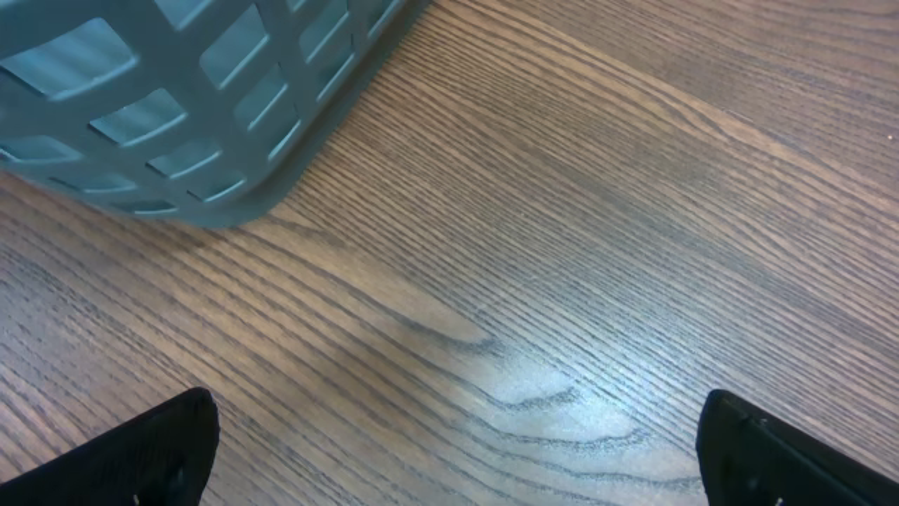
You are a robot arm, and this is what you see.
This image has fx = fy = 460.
The arm's lateral step to align the jaws with the basket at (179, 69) is 0.06 metres left.
Projected onto the approach axis, the distance from the fingertips to the basket comes to 0.04 metres.
